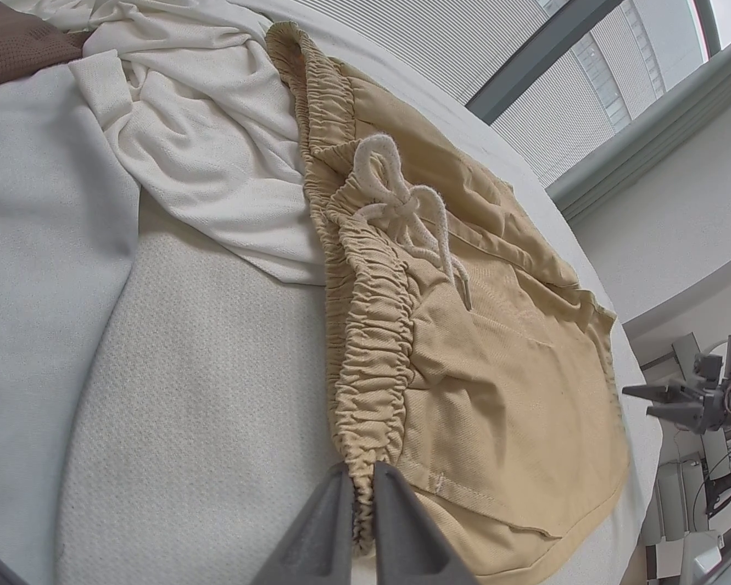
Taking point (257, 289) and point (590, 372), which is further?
point (590, 372)

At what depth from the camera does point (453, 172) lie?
188mm

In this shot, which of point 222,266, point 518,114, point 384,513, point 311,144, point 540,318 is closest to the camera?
point 384,513

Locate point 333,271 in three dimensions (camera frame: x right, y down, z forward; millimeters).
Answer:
(-13, -9, 115)

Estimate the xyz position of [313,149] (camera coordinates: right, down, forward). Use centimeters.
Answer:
(-2.7, -7.7, 14.3)

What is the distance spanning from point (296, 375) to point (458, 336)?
2.78 inches

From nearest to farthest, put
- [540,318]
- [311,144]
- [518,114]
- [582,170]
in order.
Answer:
[311,144], [540,318], [518,114], [582,170]

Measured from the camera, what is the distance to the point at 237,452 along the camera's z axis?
7.6cm

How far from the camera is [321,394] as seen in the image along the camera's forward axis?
105 millimetres

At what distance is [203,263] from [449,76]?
1.46 meters

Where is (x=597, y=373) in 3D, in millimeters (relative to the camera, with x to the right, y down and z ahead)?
(315, 103, 311)

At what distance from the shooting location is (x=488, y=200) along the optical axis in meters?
0.23

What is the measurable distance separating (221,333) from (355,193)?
0.08 m

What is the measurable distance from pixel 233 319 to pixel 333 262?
46 mm

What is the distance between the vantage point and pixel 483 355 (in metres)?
0.13

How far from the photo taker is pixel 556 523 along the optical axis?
5.05 inches

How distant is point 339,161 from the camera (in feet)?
0.47

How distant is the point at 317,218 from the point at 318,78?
9.3cm

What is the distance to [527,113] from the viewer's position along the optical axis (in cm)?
116.7

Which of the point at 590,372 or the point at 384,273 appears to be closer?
the point at 384,273

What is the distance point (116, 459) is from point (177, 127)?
0.13 metres

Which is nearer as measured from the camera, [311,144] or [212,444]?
[212,444]

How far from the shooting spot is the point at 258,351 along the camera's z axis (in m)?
0.10
